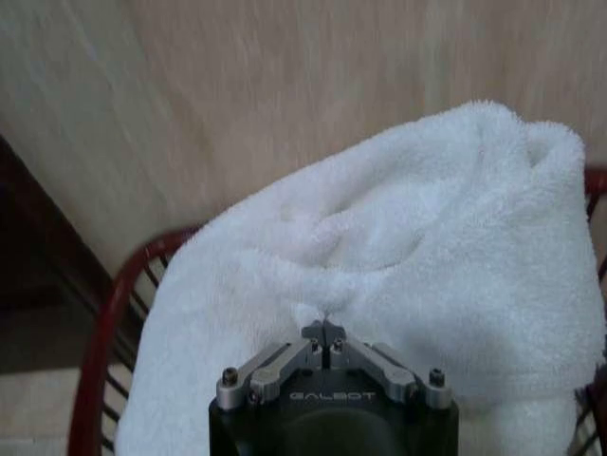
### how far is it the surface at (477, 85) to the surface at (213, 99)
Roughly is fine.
19 centimeters

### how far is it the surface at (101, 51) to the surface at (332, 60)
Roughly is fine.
16 centimeters

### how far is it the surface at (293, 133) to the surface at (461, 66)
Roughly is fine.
12 centimeters

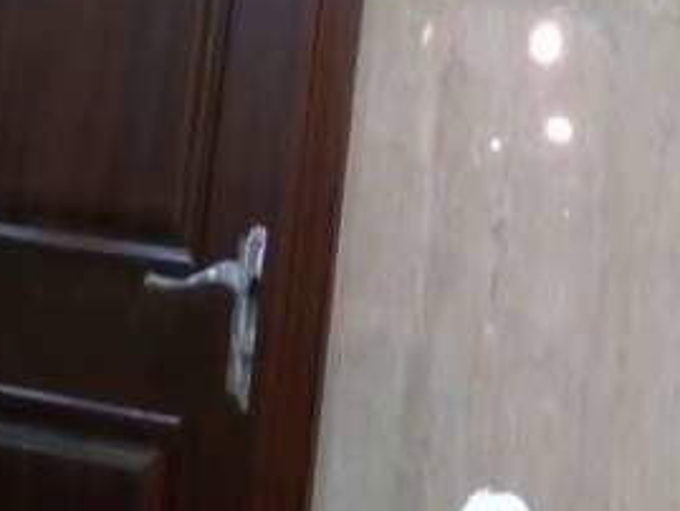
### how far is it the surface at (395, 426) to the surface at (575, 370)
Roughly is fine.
17 centimeters

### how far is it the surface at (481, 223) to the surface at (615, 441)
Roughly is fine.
19 centimeters

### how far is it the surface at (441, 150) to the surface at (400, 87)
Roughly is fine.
6 centimeters

